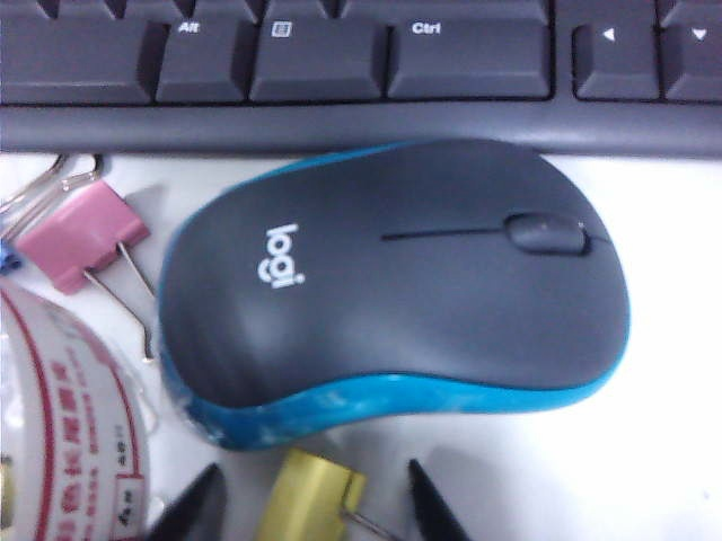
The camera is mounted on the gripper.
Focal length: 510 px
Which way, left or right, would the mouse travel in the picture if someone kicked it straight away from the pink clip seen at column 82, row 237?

Right

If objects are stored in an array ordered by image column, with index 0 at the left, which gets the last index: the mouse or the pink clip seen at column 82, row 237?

The mouse

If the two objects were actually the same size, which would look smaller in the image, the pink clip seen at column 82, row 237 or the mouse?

The pink clip

